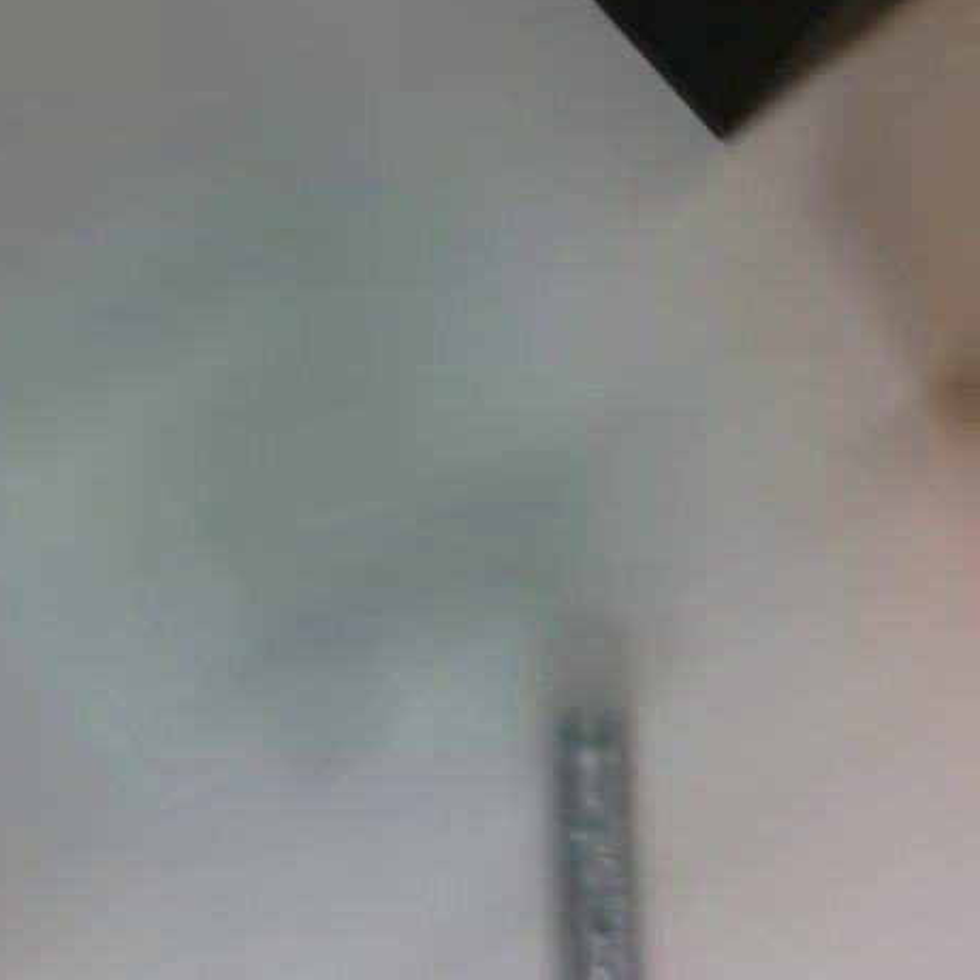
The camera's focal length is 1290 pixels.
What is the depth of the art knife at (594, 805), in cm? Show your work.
Actual size ≈ 1.4 cm
Endpoints: (558, 807), (629, 805)
Size in pixels = √((629 − 558)² + (807 − 805)²) = 71 px
Depth = focal length × actual size ÷ size in pixels = 1290 × 1.4 ÷ 71 = 25.4 cm
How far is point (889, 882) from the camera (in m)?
0.241
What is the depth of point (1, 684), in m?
0.257
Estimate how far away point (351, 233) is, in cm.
25.8
